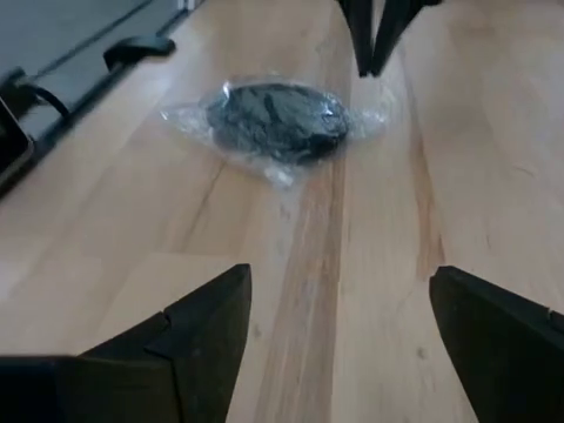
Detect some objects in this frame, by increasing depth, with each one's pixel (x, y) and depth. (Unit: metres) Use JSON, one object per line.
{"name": "black item in plastic bag", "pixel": [295, 125], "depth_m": 0.244}
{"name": "black plastic clamp", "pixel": [128, 51], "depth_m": 0.336}

